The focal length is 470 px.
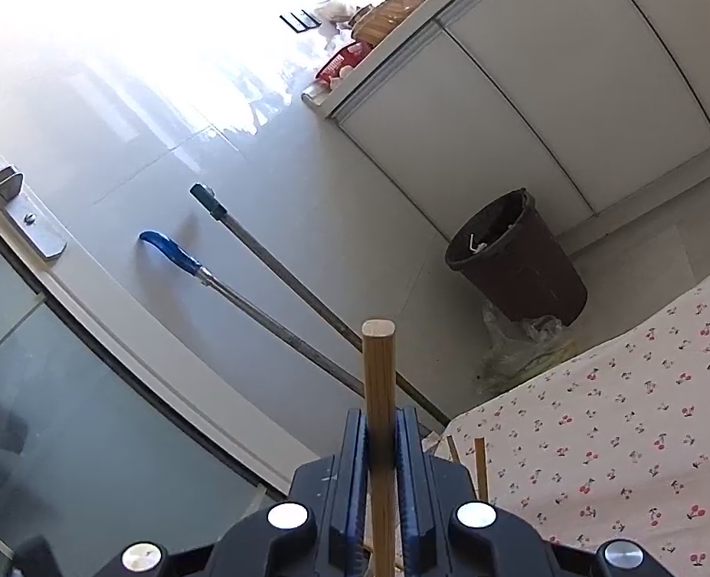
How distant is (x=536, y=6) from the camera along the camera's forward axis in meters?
0.870

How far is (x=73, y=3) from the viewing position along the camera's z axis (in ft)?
2.647

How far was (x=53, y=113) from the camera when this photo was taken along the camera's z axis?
0.688m

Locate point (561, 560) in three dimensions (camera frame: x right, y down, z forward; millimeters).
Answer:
(35, 47, 65)

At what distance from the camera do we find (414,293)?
1.147 meters

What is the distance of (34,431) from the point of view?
0.412 metres

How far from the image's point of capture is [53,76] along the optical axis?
2.336 ft

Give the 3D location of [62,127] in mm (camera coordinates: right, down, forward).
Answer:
(-527, -291, 693)

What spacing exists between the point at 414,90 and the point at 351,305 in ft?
1.875

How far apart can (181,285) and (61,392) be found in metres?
0.313

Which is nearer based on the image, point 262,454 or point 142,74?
point 262,454

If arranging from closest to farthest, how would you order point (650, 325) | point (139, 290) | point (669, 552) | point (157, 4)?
point (669, 552)
point (650, 325)
point (139, 290)
point (157, 4)

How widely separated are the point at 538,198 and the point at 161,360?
100.6cm

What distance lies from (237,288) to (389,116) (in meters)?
0.654

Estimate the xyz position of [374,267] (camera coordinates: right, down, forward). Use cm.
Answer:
(4.4, -5.0, 109.5)

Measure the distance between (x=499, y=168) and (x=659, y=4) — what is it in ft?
1.976

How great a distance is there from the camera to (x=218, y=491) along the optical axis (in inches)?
20.97

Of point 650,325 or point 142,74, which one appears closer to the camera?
point 650,325

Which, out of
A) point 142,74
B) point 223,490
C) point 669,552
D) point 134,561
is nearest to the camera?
point 134,561

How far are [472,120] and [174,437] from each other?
3.217 ft

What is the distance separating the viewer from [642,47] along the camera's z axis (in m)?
0.824

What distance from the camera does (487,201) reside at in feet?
4.036

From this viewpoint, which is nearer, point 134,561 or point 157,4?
point 134,561
